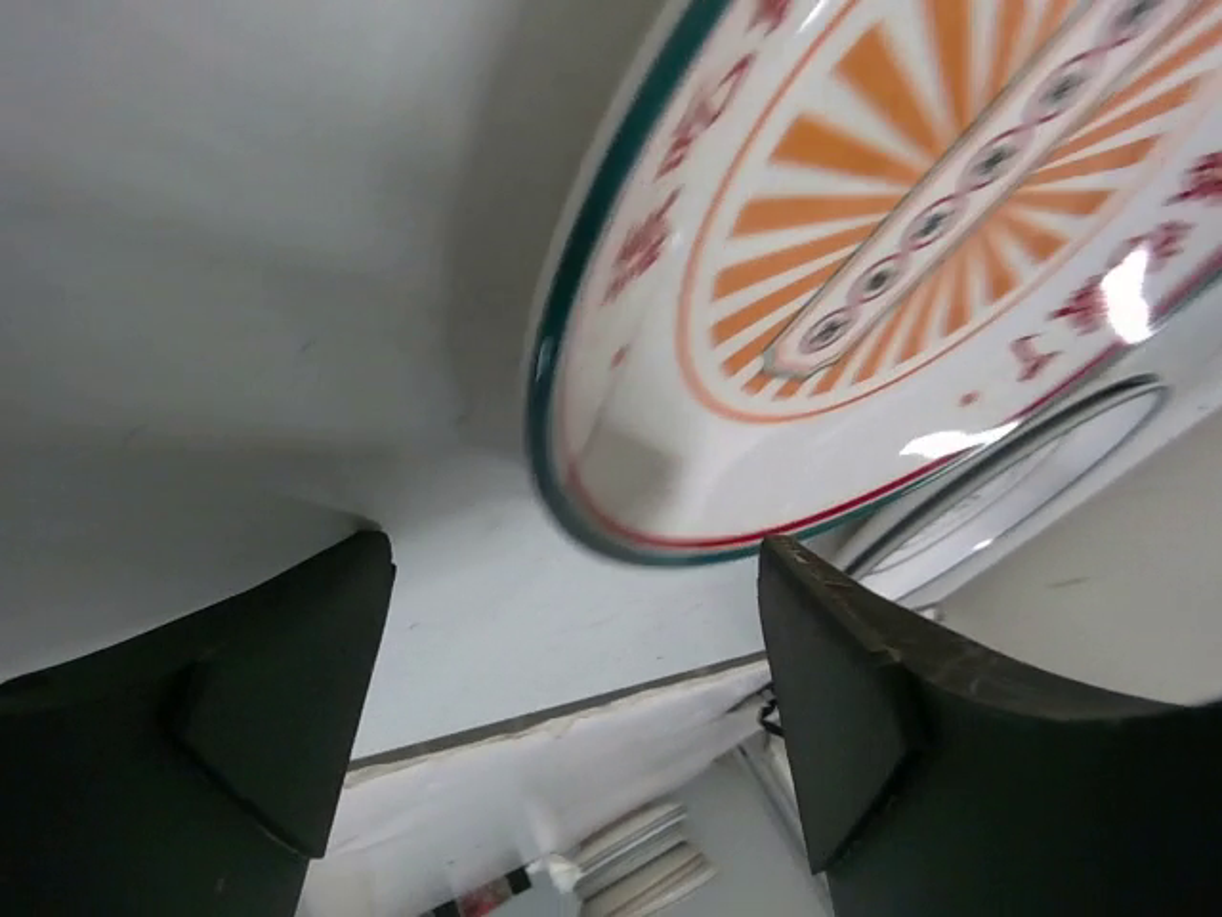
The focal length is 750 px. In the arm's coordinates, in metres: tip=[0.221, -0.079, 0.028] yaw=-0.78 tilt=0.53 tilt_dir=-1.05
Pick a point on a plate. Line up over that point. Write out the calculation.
Plate: pixel (863, 228)
Going straight down, the gripper lands at: (529, 483)
Offset right in the image ≈ 0.072 m
Offset up in the image ≈ 0.040 m
Image right, in the arm's axes = (cos(yaw), sin(yaw)) = (cos(-0.78), sin(-0.78)) = (0.711, -0.703)
Image up, in the arm's axes = (-sin(yaw), cos(yaw)) = (0.703, 0.711)
Move = offset right × image right + offset up × image up = 0.072 × (0.711, -0.703) + 0.040 × (0.703, 0.711) = (0.079, -0.022) m
Goal = tip + move = (0.221, -0.079) + (0.079, -0.022) = (0.300, -0.101) m
Length of the move = √(0.079² + (-0.022)²) = 0.082 m
Already lined up (within 0.02 m)? 0.082 ≥ 0.02, so no
